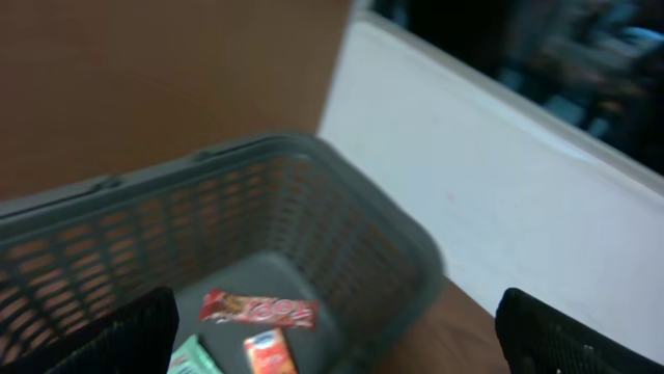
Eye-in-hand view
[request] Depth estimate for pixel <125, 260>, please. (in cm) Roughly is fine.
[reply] 40 cm.
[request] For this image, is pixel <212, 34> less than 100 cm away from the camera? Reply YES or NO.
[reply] YES.
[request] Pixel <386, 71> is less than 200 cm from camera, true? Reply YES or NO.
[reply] YES.
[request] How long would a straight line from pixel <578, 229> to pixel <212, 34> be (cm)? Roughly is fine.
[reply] 62 cm.
